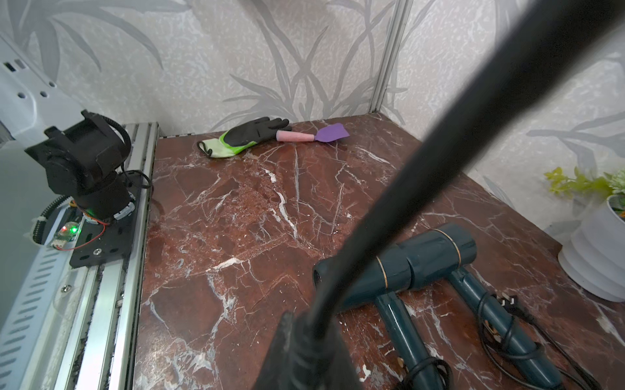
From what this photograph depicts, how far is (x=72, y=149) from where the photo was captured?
0.276 metres

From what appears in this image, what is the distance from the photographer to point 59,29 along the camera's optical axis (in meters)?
0.443

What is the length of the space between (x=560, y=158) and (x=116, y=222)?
2.663 feet

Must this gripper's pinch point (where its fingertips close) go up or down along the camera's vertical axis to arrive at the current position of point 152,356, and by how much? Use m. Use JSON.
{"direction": "down", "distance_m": 0.119}

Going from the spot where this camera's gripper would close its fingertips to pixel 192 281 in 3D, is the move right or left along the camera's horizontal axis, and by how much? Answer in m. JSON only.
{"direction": "left", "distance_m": 0.161}

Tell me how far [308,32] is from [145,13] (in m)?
0.386

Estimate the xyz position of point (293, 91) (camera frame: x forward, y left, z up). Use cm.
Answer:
(69.8, 3.8, 31.3)

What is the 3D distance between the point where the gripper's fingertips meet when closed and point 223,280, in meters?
0.257

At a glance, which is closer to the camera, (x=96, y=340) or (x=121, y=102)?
(x=96, y=340)

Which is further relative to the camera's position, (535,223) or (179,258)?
(535,223)

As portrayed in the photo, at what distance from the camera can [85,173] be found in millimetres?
288

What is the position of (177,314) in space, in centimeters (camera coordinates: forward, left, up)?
(28.1, 16.4, -14.1)

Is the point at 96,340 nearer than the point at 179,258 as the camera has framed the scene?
Yes

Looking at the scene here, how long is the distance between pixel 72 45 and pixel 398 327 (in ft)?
2.533

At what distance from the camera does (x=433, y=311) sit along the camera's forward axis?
1.020 feet

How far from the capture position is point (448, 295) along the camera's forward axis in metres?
0.328

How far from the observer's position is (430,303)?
317 millimetres

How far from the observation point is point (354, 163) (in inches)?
21.53

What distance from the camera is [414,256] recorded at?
299mm

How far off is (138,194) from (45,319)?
20.5 centimetres

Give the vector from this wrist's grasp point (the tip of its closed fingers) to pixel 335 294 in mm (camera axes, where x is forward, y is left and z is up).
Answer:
(-35, -8, 26)

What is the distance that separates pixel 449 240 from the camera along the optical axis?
0.316 metres

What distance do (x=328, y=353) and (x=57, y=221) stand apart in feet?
1.671

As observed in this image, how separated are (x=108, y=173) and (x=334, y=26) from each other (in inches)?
25.22

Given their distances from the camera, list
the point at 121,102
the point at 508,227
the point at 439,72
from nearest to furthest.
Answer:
the point at 508,227 < the point at 121,102 < the point at 439,72

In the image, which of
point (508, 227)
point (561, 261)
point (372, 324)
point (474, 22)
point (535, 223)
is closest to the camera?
point (372, 324)

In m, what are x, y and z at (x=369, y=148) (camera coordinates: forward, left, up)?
(0.607, -0.178, 0.125)
